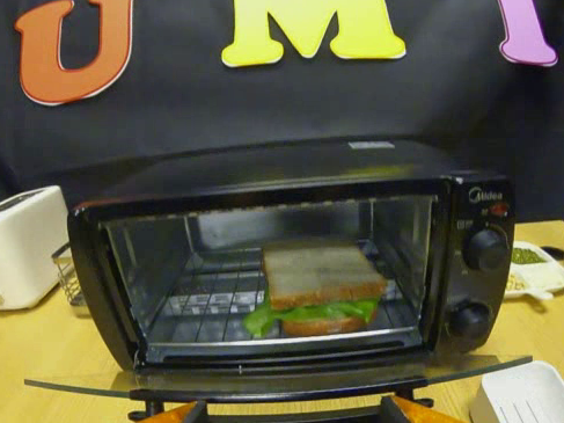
Input: How far does the camera sit from the spot at 126,71, in centimeters? Digits only.
Output: 62.3
Input: How far does the camera sit from the small divided dish located at 534,268, in centimeters? Digits only.
Output: 40.8
Input: How far does the camera sit from the spot at 398,179, in centimeters? Digits only.
Output: 23.3
